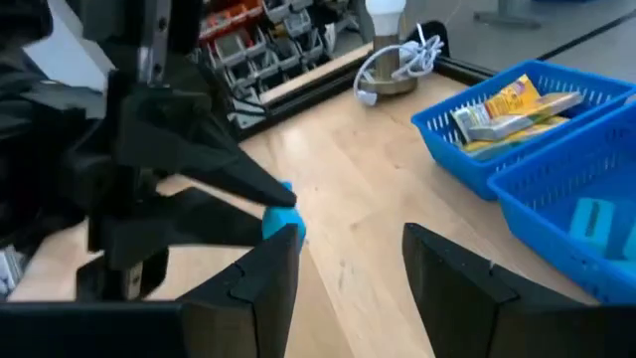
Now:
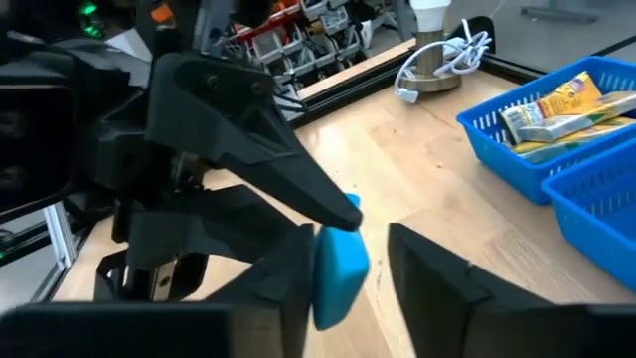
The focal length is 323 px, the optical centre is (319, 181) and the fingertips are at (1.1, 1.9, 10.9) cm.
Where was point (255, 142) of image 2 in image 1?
[203, 152]
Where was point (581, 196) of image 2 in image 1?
[523, 191]
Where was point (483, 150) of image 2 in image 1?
[437, 150]
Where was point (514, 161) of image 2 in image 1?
[463, 160]
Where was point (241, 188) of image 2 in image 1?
[193, 190]
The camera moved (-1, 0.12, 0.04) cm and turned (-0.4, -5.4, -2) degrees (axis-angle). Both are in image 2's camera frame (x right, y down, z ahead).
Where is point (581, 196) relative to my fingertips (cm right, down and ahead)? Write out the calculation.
In image 1: (523, 191)
Lens distortion: small, but the parallax is too slight for a reliable depth
Estimated depth: about 23.5 cm
Right of the camera: about 19.4 cm
Down from the camera: about 1.1 cm
Offset = (right, down, depth) - fingertips = (19.4, 1.1, 23.5) - (1.1, 1.9, 10.9) = (18.3, -0.8, 12.6) cm
Would closing now pinch that exact spot? no
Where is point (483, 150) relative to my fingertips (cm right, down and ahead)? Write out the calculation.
In image 1: (437, 150)
Lens distortion: small
Without the rotation = (437, 150) rotated by (0.4, 5.4, 2) degrees = (474, 151)
Shift in x = 474 - 483 = -9 px, too small to triangulate
Estimated depth: about 31.2 cm
Right of the camera: about 16.0 cm
Down from the camera: about -3.0 cm
Offset = (right, down, depth) - fingertips = (16.0, -3.0, 31.2) - (1.1, 1.9, 10.9) = (14.9, -4.9, 20.3) cm
Would closing now pinch that exact spot? no
